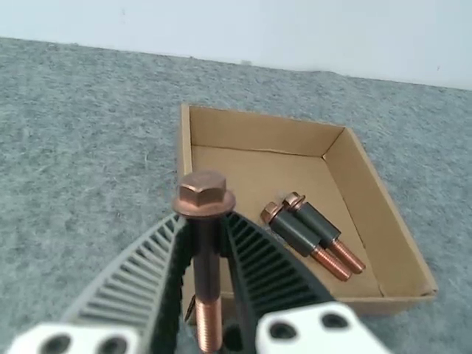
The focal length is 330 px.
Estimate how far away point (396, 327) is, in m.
0.200
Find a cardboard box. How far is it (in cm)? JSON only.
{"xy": [269, 156], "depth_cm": 27.9}
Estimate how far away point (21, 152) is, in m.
0.225
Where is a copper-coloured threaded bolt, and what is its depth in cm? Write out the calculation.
Location: (336, 268)
Edge pixels: (313, 249), (348, 278)
Apparent size = sqrt((348 - 313)^2 + (278 - 249)^2) = 45 px
Physical size ≈ 2.8 cm
Depth = focal length * physical size / apparent size = 330 * 2.8 / 45 = 20.5 cm
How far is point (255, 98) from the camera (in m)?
0.334
